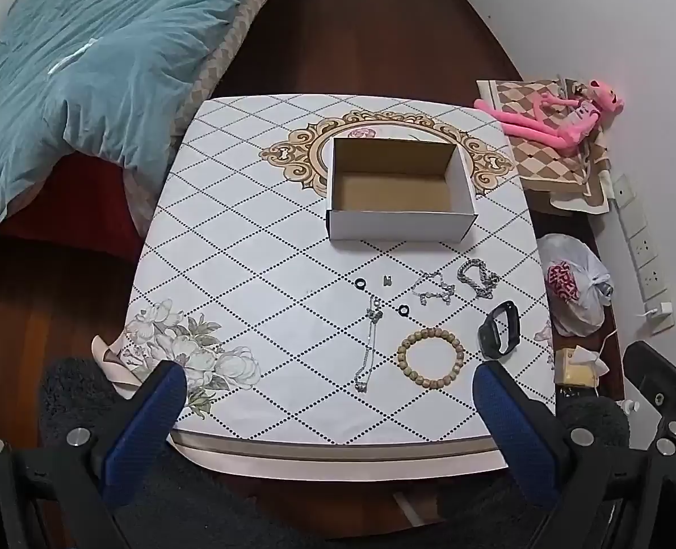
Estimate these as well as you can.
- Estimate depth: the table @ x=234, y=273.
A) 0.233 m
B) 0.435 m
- B)
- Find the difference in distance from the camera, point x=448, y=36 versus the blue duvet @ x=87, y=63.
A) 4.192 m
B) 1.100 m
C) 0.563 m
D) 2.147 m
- B)
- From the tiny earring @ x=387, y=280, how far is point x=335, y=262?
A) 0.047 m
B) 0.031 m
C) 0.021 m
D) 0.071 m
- D)
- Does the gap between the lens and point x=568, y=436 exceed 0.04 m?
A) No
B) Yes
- B)
